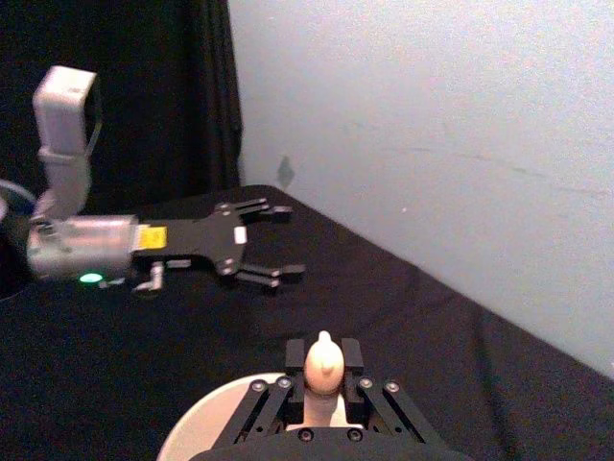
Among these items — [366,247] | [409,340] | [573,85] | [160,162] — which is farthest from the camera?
[160,162]

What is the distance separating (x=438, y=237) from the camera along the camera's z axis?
510mm

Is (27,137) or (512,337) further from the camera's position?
(27,137)

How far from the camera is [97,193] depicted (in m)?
0.841

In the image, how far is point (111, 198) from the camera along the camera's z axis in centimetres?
86.1

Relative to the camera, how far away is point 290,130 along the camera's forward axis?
0.753m

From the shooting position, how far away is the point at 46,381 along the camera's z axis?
351 mm

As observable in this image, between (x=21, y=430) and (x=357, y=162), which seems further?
(x=357, y=162)

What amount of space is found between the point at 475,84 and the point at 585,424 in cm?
34.5

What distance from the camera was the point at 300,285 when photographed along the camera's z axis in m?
0.508

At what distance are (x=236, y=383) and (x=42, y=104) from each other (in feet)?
0.711

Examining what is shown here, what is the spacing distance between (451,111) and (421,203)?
5.03 inches

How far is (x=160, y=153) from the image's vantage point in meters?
0.885

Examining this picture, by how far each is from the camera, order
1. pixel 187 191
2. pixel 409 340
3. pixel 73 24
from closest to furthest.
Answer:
1. pixel 409 340
2. pixel 73 24
3. pixel 187 191

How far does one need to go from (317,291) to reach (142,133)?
0.601 m

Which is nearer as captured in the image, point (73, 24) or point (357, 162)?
point (357, 162)

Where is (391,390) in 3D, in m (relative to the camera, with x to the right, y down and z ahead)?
(0.030, 0.056, 0.131)

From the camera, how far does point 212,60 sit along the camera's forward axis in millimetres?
845

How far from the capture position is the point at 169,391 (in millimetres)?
348

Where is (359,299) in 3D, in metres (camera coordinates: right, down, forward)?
(0.069, 0.087, 0.480)

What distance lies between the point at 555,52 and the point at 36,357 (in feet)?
1.907

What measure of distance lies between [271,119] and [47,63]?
17.29 inches

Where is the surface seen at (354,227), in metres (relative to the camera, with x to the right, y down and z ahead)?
(0.085, -0.006, 0.656)
